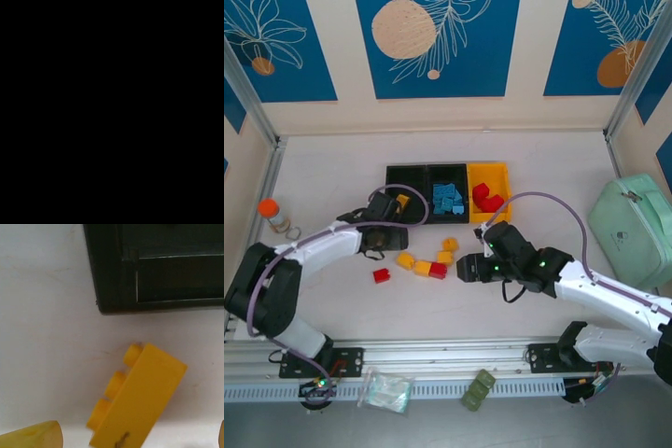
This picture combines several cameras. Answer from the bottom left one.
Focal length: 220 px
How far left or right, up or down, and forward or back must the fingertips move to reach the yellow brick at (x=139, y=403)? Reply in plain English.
Relative to the jaws and in their own frame, the yellow brick at (x=139, y=403) is 0.0 in to the left, 0.6 in up and 0.0 in forward.

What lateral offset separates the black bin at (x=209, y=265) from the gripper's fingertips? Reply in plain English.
I need to move sideways to line up with the black bin at (x=209, y=265), and the move is 0.9 in to the right.

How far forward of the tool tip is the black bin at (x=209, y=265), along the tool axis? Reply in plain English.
Ignoring sideways offset, the black bin at (x=209, y=265) is ahead of the fingertips along the tool axis by 0.5 in.

